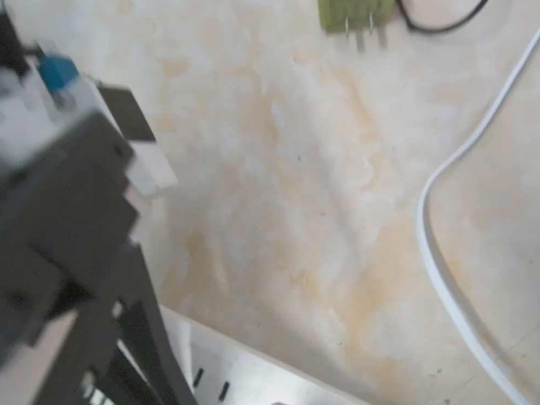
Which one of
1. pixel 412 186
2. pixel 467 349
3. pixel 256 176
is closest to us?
pixel 467 349

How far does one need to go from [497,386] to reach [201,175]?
169mm

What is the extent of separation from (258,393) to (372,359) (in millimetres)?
53

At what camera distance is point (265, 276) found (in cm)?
17.8

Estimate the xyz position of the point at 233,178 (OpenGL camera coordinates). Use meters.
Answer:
(-0.019, 0.010, -0.199)

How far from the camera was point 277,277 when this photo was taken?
0.18 metres

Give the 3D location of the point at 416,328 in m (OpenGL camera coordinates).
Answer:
(0.066, -0.053, -0.154)

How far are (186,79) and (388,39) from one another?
11.5cm

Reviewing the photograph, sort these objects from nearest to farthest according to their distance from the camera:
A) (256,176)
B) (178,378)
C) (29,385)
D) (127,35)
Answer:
1. (29,385)
2. (178,378)
3. (256,176)
4. (127,35)

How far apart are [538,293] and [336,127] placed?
0.388ft

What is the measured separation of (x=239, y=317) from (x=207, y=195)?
0.207 ft

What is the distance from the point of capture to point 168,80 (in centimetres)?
22.8

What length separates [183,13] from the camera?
241mm

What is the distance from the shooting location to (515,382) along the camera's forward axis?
13.9 cm

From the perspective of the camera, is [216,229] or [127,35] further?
[127,35]

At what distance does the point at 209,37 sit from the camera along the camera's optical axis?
23.1 cm

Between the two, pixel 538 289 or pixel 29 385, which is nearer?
pixel 29 385

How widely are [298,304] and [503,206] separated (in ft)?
0.34

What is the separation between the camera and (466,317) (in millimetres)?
151

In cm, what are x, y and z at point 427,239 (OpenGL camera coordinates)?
(7.4, -1.7, -16.6)

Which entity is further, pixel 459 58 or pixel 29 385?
pixel 459 58

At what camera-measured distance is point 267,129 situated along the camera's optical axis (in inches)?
8.02

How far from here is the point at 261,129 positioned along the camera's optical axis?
20.4 centimetres
